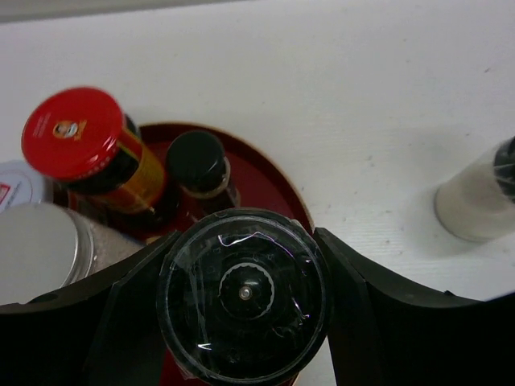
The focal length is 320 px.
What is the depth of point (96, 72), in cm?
39.0
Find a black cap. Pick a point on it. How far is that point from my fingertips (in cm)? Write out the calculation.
Where the fingertips would meet: at (248, 236), depth ≈ 14.9 cm
Black cap: at (195, 156), depth ≈ 21.7 cm
Ahead = object depth - fingertip depth = 21.7 - 14.9 = 6.8 cm
Right of the fingertips ≈ -3.8 cm
Down from the fingertips ≈ -4.6 cm
Total distance = √(ahead² + right² + down²) = √(6.8² + (-3.8)² + (-4.6)²) = 9.0 cm
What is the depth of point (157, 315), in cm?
11.3
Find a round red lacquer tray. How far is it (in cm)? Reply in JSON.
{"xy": [263, 185], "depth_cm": 31.9}
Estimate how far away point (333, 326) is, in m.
0.113
